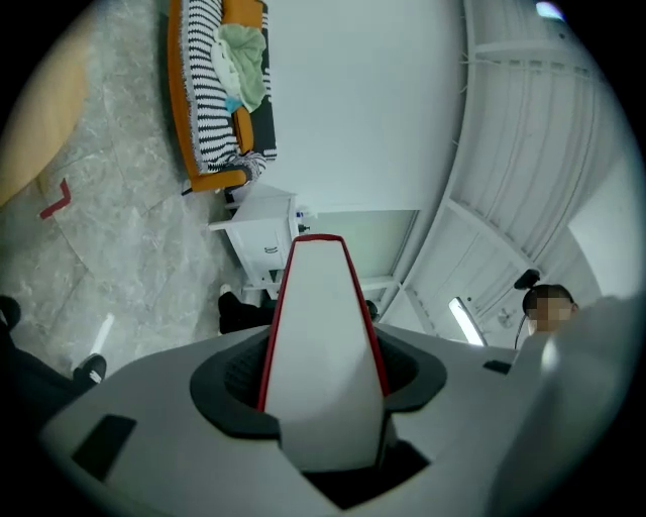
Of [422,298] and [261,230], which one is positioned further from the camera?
[422,298]

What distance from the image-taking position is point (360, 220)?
6.456ft

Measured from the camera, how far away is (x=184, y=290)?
814 mm

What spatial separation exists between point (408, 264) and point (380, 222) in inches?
41.85

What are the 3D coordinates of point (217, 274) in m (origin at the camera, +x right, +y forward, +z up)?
(-0.938, 1.249, -0.173)

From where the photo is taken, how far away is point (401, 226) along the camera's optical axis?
2100 millimetres

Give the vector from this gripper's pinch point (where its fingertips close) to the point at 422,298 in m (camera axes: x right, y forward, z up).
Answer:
(1.825, 2.256, -0.713)

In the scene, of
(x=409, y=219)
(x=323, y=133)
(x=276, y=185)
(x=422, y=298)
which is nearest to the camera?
(x=323, y=133)

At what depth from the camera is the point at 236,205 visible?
4.765 feet

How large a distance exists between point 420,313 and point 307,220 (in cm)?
243.0

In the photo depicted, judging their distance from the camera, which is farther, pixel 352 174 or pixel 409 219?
pixel 409 219

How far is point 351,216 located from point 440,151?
1356mm

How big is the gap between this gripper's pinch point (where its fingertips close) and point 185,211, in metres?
1.286

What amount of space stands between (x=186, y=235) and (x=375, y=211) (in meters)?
2.014

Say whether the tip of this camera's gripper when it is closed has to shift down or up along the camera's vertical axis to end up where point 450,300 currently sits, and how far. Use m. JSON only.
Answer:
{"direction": "down", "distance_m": 0.590}

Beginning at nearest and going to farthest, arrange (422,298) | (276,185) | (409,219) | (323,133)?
(323,133) < (276,185) < (409,219) < (422,298)

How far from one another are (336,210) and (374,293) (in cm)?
229.7

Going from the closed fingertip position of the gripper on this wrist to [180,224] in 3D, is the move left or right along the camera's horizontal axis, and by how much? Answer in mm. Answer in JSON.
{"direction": "left", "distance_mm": 959}

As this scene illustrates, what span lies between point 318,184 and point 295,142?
461 millimetres

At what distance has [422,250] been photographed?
211.0 centimetres

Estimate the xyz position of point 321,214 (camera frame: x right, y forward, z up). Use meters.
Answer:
(0.024, 1.850, 0.507)

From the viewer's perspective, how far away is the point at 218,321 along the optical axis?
1.146 m

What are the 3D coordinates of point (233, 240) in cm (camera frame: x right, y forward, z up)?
(-78.8, 129.2, 13.4)

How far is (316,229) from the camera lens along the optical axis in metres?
1.830

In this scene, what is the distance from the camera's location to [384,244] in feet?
7.601

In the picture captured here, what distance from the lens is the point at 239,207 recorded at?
139.2 centimetres

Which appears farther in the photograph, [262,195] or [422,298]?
[422,298]
